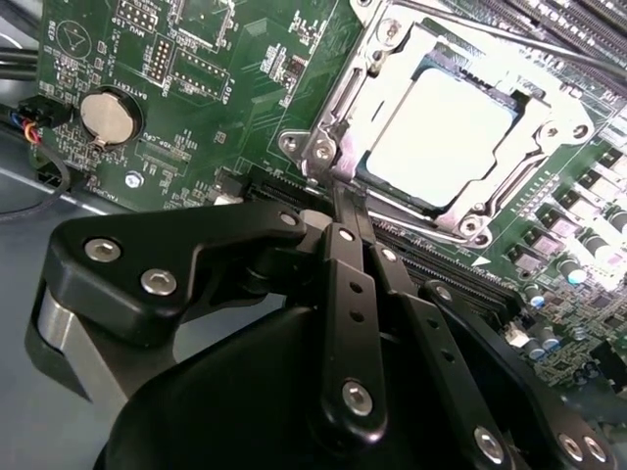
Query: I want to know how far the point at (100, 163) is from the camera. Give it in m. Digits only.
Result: 0.163
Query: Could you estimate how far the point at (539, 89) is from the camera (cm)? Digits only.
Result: 13.5
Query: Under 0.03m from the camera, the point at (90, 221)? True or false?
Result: False.
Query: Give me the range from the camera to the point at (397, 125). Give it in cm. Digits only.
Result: 13.9
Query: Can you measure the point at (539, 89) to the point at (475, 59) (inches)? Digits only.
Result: 1.1
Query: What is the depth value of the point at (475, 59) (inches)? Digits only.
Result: 5.1
